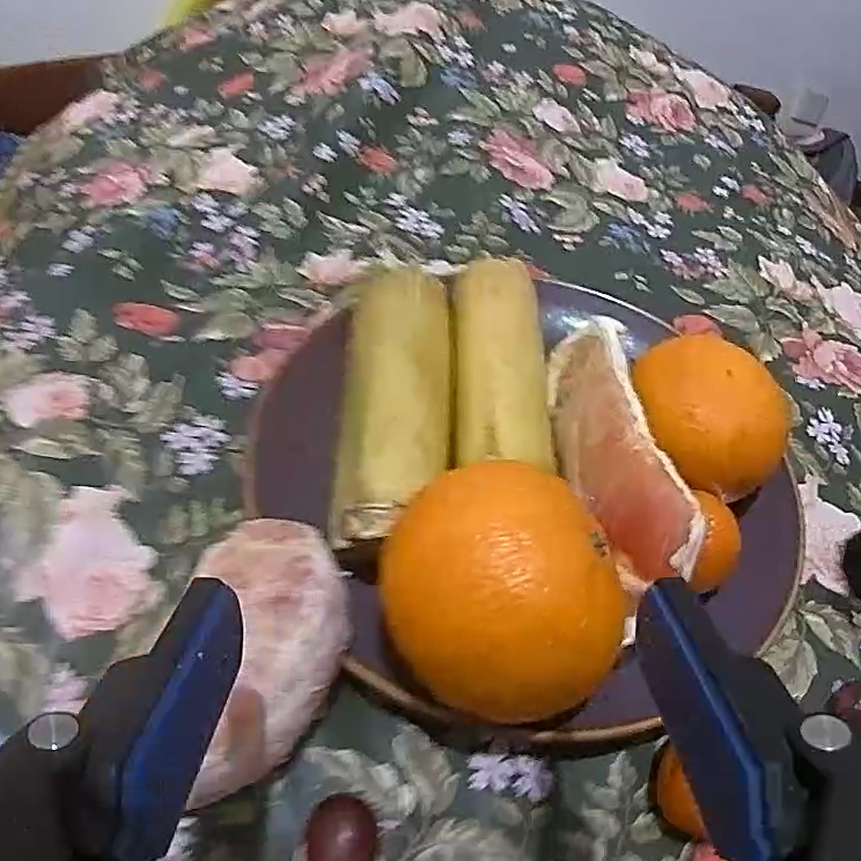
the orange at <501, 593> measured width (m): 0.054
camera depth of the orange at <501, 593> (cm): 14.9
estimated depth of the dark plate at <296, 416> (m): 0.239
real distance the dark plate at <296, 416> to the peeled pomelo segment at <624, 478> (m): 0.110
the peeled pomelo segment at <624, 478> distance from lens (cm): 20.3
